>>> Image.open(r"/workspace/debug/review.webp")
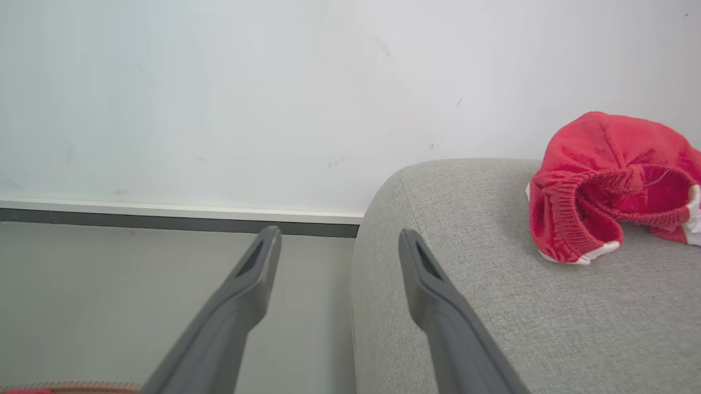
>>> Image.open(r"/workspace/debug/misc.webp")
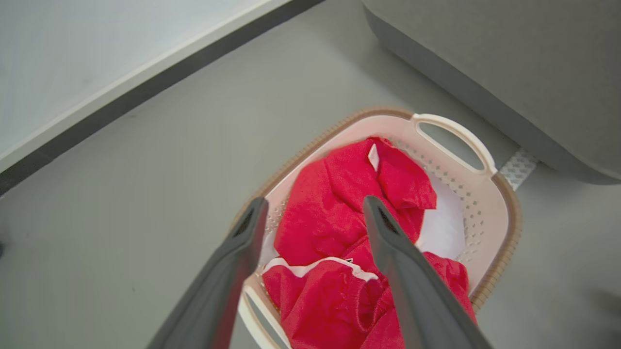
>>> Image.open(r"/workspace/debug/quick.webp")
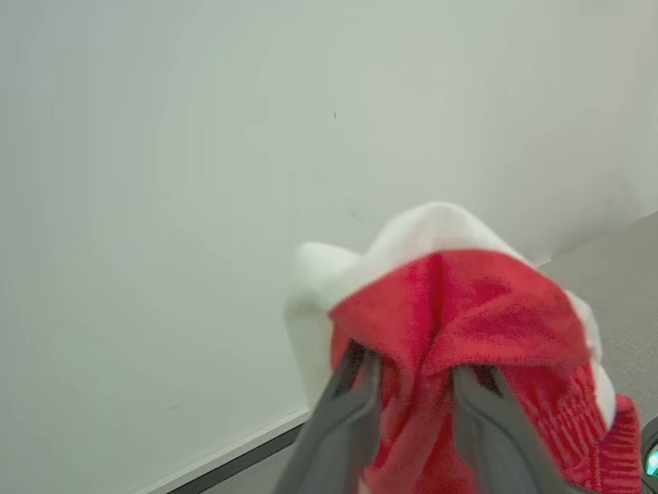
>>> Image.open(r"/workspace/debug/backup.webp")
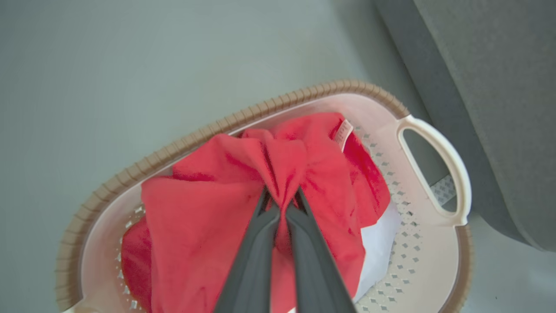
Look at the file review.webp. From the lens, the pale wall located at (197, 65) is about 53.1cm away.
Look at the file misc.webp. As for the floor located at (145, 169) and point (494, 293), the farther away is the floor located at (145, 169).
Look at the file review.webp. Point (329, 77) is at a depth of 55.4cm.
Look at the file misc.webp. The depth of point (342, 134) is 31.4cm.
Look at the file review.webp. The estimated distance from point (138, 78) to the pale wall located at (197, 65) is 11.5cm.
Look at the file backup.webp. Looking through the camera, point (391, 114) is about 19.9cm away.
